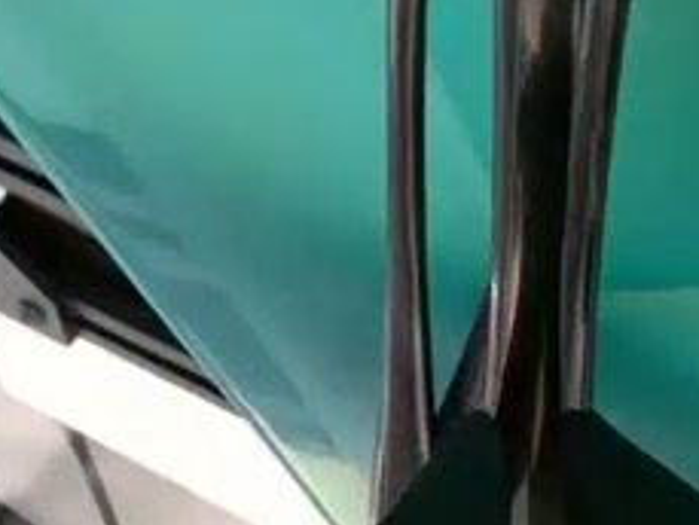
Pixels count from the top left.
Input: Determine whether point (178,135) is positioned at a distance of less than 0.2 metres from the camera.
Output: yes
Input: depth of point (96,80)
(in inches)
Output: Its depth is about 5.4 inches.
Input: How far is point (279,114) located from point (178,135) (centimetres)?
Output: Approximately 1.6 centimetres.
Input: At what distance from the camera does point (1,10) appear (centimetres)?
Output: Depth: 13.0 centimetres.
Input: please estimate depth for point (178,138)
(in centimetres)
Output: It's 14.5 centimetres away.
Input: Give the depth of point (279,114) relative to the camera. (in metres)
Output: 0.153 metres.
